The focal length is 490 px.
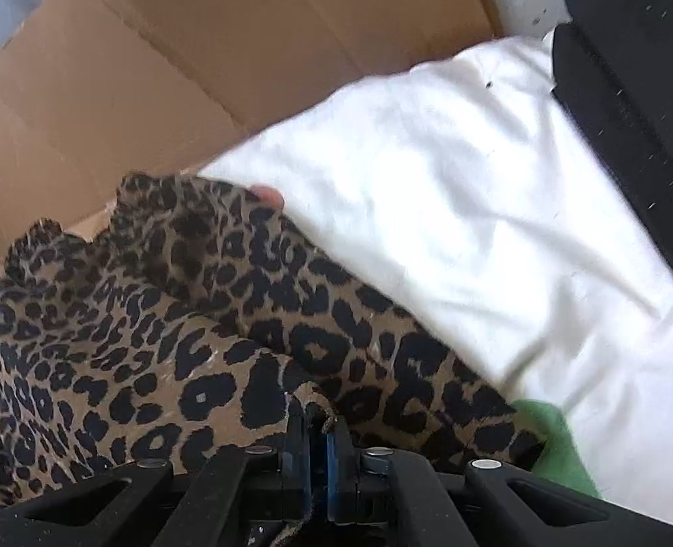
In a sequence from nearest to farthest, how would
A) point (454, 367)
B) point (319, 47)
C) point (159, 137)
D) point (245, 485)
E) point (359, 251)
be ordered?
point (245, 485)
point (454, 367)
point (359, 251)
point (319, 47)
point (159, 137)

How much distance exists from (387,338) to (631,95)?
0.496 ft

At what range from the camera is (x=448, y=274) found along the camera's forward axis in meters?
0.201

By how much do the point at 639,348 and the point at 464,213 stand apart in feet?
0.320

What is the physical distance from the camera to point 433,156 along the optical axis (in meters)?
0.240

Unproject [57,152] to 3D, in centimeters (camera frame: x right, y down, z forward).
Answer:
(-28.8, -13.2, 45.2)

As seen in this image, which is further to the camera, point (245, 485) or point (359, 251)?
point (359, 251)

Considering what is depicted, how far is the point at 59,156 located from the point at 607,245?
499 mm

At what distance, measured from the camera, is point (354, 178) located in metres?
0.263

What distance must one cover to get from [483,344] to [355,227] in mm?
94

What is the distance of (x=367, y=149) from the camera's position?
269 mm

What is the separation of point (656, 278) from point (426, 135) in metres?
0.139

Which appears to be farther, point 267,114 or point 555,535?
point 267,114

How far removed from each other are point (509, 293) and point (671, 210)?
0.233 feet

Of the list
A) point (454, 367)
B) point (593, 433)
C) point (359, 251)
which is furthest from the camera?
point (359, 251)

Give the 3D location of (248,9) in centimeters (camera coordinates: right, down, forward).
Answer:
(-6.1, -19.0, 31.9)

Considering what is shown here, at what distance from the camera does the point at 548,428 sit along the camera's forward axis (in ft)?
0.479

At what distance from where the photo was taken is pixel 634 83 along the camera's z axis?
18.1 cm

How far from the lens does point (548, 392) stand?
0.151 m

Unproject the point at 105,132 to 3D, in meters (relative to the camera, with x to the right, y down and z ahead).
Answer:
(-0.220, -0.140, 0.432)

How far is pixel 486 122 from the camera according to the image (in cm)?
23.4

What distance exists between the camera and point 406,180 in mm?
241

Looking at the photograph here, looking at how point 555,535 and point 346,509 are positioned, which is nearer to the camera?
point 555,535
